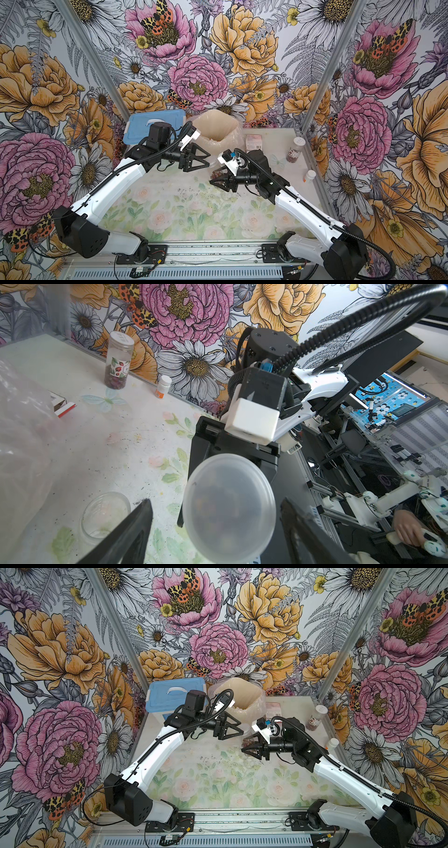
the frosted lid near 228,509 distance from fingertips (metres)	0.007
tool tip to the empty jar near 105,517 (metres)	0.186
